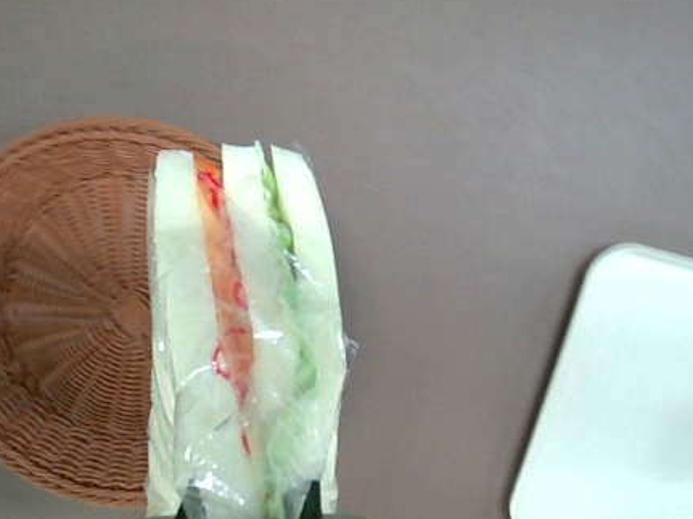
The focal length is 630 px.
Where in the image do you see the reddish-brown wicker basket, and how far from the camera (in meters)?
(39, 312), 0.489 meters

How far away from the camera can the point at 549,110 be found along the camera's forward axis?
0.49 meters

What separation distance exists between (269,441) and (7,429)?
1.391 feet

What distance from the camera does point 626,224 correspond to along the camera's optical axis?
0.50m

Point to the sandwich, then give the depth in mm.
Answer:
(238, 320), 146 mm

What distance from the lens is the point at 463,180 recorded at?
0.49 m

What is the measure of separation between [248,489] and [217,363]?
0.093 ft

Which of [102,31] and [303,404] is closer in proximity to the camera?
[303,404]

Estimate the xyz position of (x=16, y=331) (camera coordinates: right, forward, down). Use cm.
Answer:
(-26.4, 49.0, 5.8)

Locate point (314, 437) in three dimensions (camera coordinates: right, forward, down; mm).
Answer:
(-7, 139, 40)

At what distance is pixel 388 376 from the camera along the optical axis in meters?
0.52

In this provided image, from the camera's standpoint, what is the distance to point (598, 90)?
1.592 feet

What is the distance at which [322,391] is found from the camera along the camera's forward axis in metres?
0.14

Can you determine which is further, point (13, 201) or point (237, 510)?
point (13, 201)

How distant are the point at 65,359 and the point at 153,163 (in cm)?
17.6

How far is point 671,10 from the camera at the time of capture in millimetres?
478

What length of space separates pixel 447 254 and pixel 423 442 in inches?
6.35

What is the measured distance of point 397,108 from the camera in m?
0.48

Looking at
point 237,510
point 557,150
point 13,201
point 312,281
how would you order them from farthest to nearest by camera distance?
1. point 557,150
2. point 13,201
3. point 312,281
4. point 237,510

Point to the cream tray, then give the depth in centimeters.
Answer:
[650,400], 52.0 centimeters
